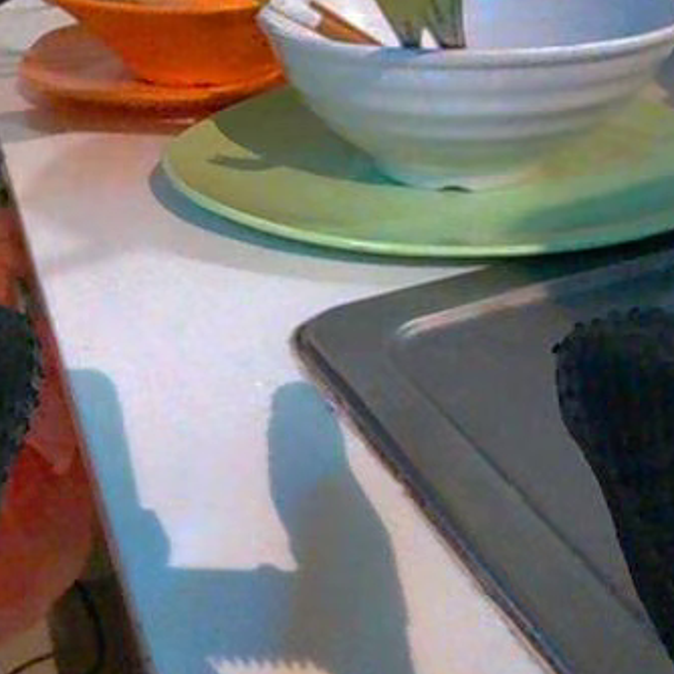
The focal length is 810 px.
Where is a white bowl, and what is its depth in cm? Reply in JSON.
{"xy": [564, 49], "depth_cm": 24.5}
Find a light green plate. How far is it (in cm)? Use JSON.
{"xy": [263, 166], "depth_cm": 34.3}
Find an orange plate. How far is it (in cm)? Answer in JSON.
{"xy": [71, 69], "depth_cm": 49.0}
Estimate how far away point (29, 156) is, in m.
0.408
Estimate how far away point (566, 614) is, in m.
0.149
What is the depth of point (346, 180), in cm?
32.3
